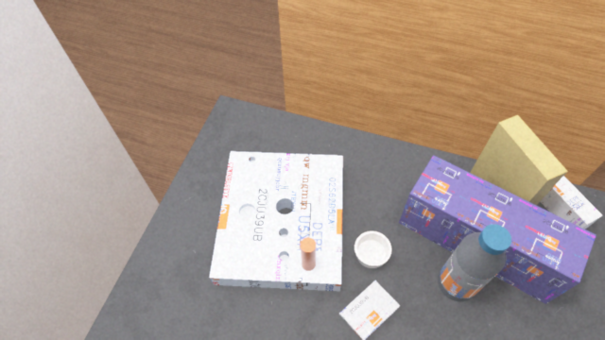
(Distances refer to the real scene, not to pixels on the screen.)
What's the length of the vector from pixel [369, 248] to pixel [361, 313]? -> 3.6 inches
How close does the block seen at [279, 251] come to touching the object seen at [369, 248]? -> 0.7 inches
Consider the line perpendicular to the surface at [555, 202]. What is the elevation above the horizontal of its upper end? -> 0°
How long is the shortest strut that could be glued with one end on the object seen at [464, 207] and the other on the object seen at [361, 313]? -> 3.8 inches
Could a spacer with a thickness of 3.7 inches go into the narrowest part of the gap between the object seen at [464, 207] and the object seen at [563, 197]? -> No
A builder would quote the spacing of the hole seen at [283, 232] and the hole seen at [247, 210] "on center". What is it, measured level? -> 2.4 inches
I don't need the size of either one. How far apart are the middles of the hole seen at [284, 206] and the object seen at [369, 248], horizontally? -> 5.3 inches
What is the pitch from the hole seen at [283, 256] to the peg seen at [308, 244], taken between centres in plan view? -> 1.4 inches
